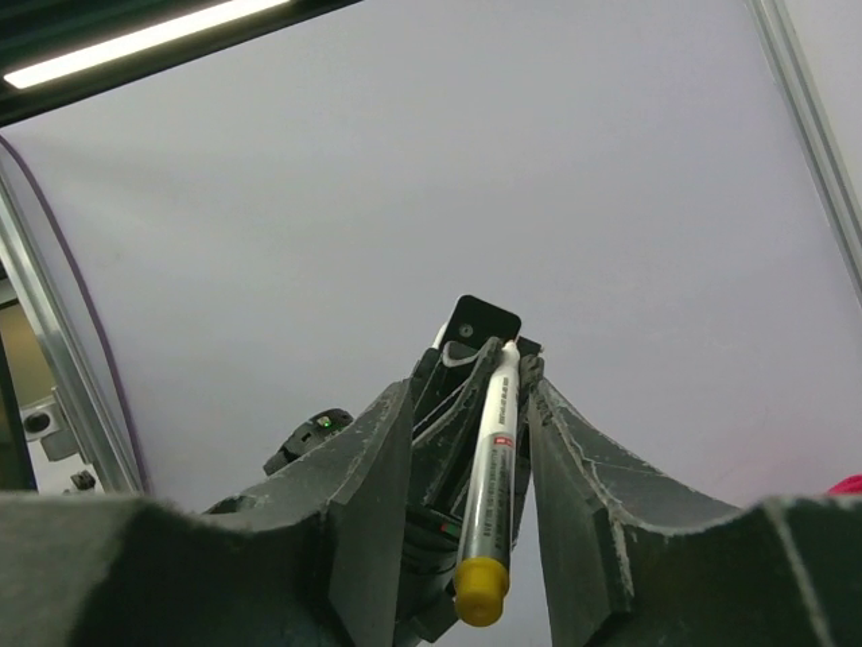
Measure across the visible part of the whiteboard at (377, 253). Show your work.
Actual size ≈ 101.1 cm
Opposite edges: (77, 257), (835, 248)
Size in the image = √((835 − 77)² + (257 − 248)²) = 758 px
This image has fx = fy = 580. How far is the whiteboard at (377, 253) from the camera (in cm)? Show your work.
Distance from the camera = focal length × actual size / size in the image = 580 × 101.1 / 758 = 77.4 cm
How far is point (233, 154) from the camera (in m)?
0.733
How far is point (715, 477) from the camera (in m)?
0.805
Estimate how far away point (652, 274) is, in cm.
79.3
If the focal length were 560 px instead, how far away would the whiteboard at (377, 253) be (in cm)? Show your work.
Distance from the camera = focal length × actual size / size in the image = 560 × 101.1 / 758 = 74.7 cm
